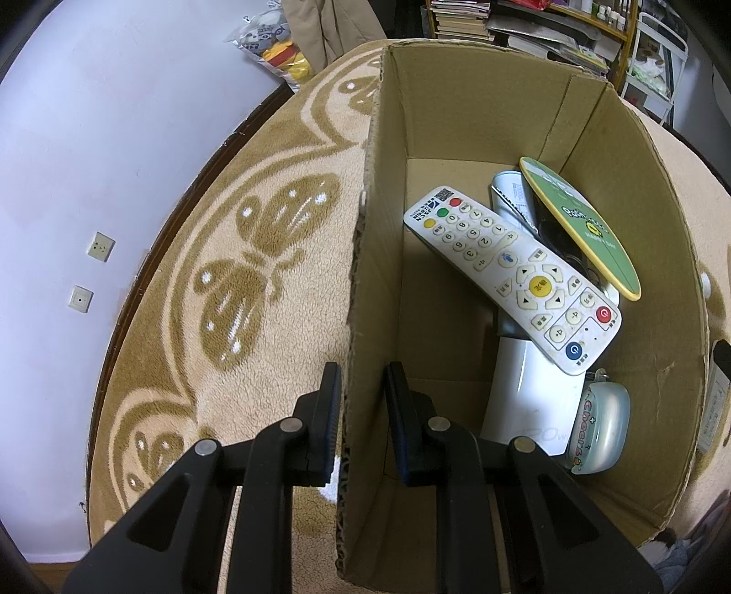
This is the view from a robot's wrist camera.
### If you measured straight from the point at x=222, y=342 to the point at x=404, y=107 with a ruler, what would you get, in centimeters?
23.0 cm

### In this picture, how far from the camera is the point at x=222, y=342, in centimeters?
22.0 cm

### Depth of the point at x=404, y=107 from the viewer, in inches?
6.0 in

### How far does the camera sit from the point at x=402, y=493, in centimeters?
14.7 cm

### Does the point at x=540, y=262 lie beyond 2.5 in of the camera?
yes

